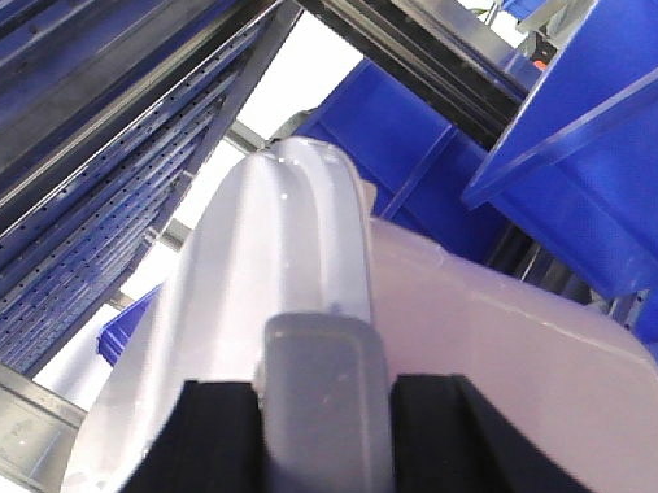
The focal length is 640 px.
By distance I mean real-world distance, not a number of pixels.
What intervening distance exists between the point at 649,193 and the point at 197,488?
47.2 centimetres

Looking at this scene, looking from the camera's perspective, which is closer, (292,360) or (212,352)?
(292,360)

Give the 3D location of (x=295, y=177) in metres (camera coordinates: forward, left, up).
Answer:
(0.138, 0.007, 0.015)

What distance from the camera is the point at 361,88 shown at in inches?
38.59

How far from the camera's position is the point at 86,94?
0.537 metres

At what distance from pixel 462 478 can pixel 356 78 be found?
3.074 feet

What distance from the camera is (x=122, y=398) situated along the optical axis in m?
0.180

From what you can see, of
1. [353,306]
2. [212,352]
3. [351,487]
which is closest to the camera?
[351,487]

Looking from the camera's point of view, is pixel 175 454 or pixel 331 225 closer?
pixel 175 454

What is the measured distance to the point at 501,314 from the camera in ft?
0.536

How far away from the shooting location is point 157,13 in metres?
0.621

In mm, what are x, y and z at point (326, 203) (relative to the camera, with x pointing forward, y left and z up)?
(130, 1, 9)

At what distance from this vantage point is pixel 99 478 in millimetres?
173

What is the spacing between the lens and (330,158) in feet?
0.458

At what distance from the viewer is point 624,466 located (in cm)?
15.3

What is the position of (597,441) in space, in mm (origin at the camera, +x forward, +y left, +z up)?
(153, -63, -46)

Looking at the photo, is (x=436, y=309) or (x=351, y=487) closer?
(x=351, y=487)

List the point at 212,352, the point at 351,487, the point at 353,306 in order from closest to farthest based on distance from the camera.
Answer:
the point at 351,487, the point at 353,306, the point at 212,352

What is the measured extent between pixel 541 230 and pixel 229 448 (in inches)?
21.24

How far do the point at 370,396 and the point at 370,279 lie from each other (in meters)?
0.027

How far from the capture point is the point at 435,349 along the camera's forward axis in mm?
151

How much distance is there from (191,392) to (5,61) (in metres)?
0.483

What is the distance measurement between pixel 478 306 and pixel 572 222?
0.426m
